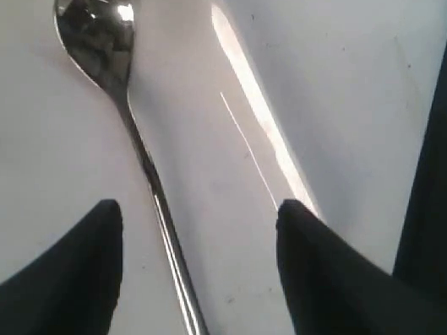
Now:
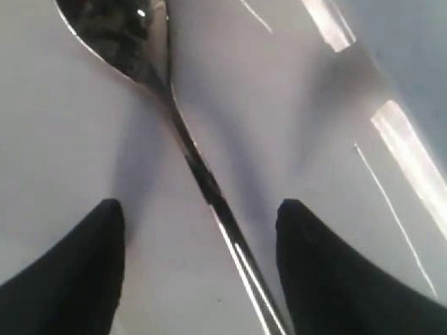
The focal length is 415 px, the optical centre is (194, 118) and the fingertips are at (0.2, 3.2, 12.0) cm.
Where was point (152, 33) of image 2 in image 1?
[123, 54]
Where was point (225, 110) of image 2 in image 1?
[164, 117]
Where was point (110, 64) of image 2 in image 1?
[85, 72]
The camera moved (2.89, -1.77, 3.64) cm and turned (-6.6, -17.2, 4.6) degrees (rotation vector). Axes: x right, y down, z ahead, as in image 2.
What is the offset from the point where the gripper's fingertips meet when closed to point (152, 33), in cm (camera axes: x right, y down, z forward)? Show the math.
Match in image 1: (123, 54)
Lens distortion: small
Corrected for the turn = (123, 54) rotated by (6.6, 17.2, -4.6) degrees = (241, 5)
Parallax in x = 241 - 152 = 89 px
Pixels from centre = 241 - 194 = 47 px
Depth = (focal length · move right - pixels from centre · move ahead) / parallax = (415 · 2.89 - 47 · 3.64) / 89 = (1199.35 - 171.08) / 89 = 1028.27 / 89 = 11.6 cm
Right of the camera = (x - centre x) · depth / focal length = (152 - 194) · 11.6 / 415 = -1.2 cm
Down from the camera = (y - centre y) · depth / focal length = (33 - 118) · 11.6 / 415 = -2.4 cm
From the fingertips = (right, down, depth) - fingertips = (-1.2, -2.4, 11.6) - (0.2, 3.2, 12.0) = (-1.4, -5.6, -0.4) cm
Would closing now pinch that exact spot? no
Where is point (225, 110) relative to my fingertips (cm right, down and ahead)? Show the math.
Match in image 1: (164, 117)
Lens distortion: small
Corrected for the turn = (164, 117) rotated by (6.6, 17.2, -4.6) degrees = (289, 65)
Parallax in x = 289 - 225 = 64 px
Pixels from centre = 289 - 194 = 95 px
Depth = (focal length · move right - pixels from centre · move ahead) / parallax = (415 · 2.89 - 95 · 3.64) / 64 = (1199.35 - 345.8) / 64 = 853.55 / 64 = 13.3 cm
Right of the camera = (x - centre x) · depth / focal length = (225 - 194) · 13.3 / 415 = 1.0 cm
Down from the camera = (y - centre y) · depth / focal length = (110 - 118) · 13.3 / 415 = -0.3 cm
From the fingertips = (right, down, depth) - fingertips = (1.0, -0.3, 13.3) - (0.2, 3.2, 12.0) = (0.8, -3.5, 1.3) cm
Would closing now pinch that exact spot? no
